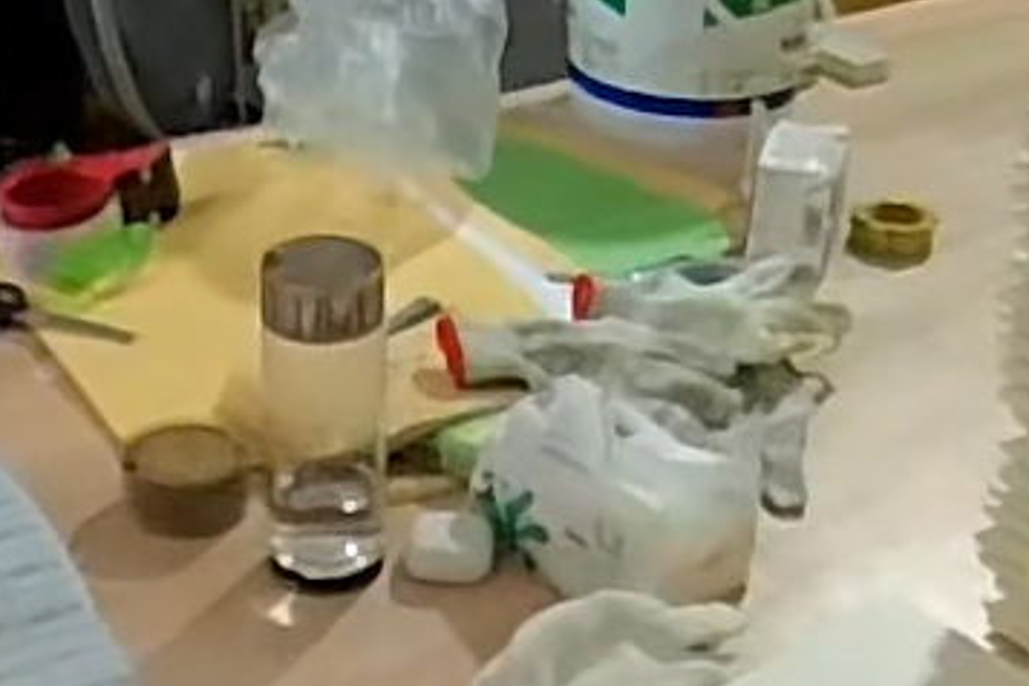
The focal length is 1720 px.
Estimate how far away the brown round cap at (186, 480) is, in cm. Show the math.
Edge pixels: (123, 480), (250, 480)
Physical size ≈ 7.3 cm
Size in pixels = 250 - 123 = 127 px
Depth = focal length × physical size / size in pixels = 1720 × 7.3 / 127 = 98.9 cm
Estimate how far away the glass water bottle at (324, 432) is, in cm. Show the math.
Edge pixels: (322, 232), (322, 590)
Physical size ≈ 19.0 cm
Size in pixels = 590 - 232 = 358 px
Depth = focal length × physical size / size in pixels = 1720 × 19.0 / 358 = 91.3 cm
